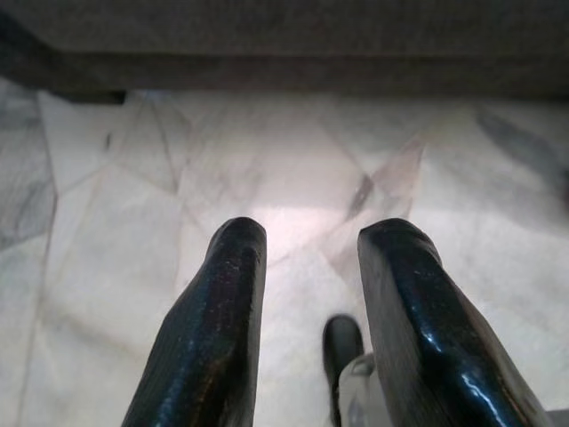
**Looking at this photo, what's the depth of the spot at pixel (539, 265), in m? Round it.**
Close to 0.65 m.

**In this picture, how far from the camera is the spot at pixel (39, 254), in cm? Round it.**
It's 71 cm away.

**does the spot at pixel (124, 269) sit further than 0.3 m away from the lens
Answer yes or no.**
Yes.

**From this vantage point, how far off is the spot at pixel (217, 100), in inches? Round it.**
It's roughly 31 in from the lens.

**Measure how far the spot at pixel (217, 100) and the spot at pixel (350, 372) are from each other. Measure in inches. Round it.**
I get 25 in.

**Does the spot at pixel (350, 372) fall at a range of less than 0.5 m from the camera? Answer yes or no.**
Yes.

